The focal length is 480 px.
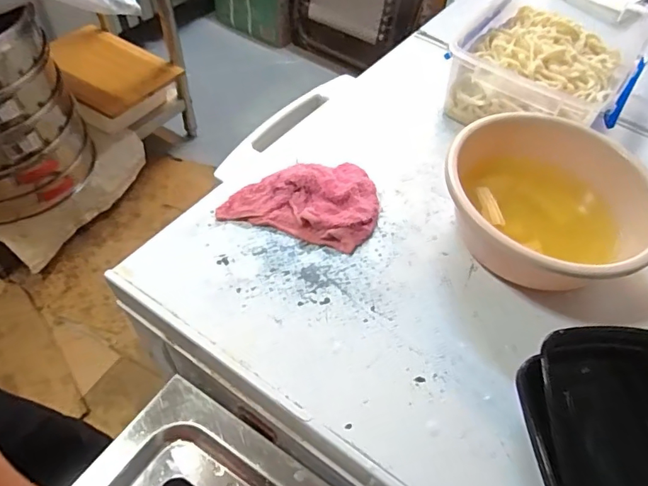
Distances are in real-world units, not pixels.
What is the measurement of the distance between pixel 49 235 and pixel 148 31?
48.05 inches

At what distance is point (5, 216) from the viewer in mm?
1481

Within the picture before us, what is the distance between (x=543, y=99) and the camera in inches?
25.25

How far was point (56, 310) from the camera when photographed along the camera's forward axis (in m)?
1.559

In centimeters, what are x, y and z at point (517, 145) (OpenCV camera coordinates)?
(27.0, -13.5, 64.9)

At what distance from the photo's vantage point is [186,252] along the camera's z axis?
1.870ft

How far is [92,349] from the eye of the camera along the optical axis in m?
1.466

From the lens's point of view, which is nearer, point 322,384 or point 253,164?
point 322,384

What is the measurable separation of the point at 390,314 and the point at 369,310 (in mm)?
24

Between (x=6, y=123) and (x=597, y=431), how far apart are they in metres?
1.413

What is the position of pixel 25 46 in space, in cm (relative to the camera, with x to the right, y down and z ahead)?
(-75.2, -49.7, 126.0)

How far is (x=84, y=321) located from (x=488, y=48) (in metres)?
1.389

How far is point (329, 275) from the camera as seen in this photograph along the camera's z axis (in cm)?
55.4

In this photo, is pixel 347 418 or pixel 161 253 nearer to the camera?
pixel 347 418

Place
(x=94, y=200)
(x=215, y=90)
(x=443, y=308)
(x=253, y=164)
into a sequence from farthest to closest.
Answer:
(x=215, y=90) > (x=94, y=200) > (x=253, y=164) > (x=443, y=308)

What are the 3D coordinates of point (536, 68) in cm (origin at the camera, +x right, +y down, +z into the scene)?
(33.9, -27.8, 74.1)

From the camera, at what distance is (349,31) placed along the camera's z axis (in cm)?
235.9

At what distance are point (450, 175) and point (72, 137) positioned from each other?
1415mm

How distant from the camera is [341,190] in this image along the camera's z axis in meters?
0.603

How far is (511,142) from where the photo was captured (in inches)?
25.76

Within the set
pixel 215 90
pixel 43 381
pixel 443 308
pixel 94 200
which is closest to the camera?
pixel 443 308

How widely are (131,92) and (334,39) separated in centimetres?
119.8

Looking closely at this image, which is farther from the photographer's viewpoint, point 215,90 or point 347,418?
point 215,90
